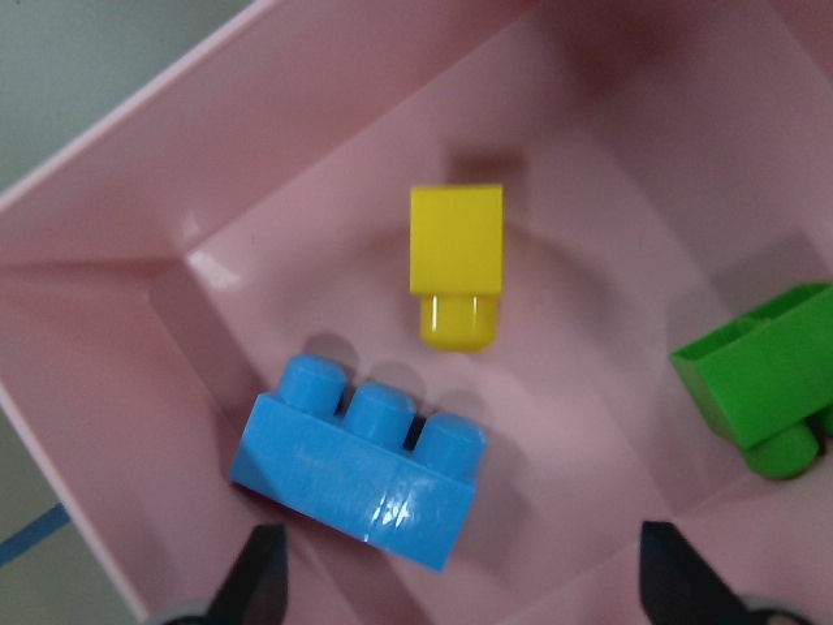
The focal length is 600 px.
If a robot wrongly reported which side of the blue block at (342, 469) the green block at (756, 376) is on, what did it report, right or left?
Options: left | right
left
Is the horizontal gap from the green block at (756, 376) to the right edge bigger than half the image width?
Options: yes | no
no
